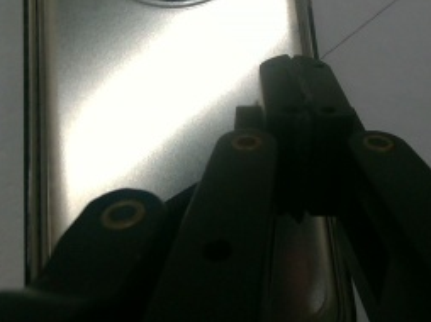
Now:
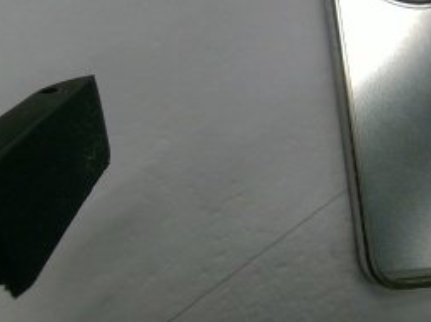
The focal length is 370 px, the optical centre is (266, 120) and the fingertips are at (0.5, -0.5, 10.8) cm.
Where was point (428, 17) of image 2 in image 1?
[192, 16]
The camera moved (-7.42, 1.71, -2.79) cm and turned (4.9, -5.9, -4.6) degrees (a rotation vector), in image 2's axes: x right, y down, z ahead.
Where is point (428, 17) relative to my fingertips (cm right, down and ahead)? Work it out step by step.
Same point in image 1: (192, 16)
Lens distortion: small
Corrected for the turn = (192, 16) rotated by (-4.9, 5.9, 4.6) degrees = (239, 47)
Parallax in x = 239 − 428 = -189 px
Pixels from centre = 239 − 266 = -27 px
Depth = (focal length × move right − pixels from centre × move ahead) ÷ parallax = (370 × (-7.42) − (-27) × (-2.79)) ÷ (-189) = (-2745.4 − 75.33) ÷ (-189) = -2820.73 ÷ (-189) = 14.9 cm
Right of the camera = (x − centre x) × depth ÷ focal length = (428 − 266) × 14.9 ÷ 370 = 6.5 cm
Down from the camera = (y − centre y) × depth ÷ focal length = (17 − 120) × 14.9 ÷ 370 = -4.1 cm
Offset = (right, down, depth) − fingertips = (6.5, -4.1, 14.9) − (0.5, -0.5, 10.8) = (6.0, -3.6, 4.1) cm
Between the fingers? no
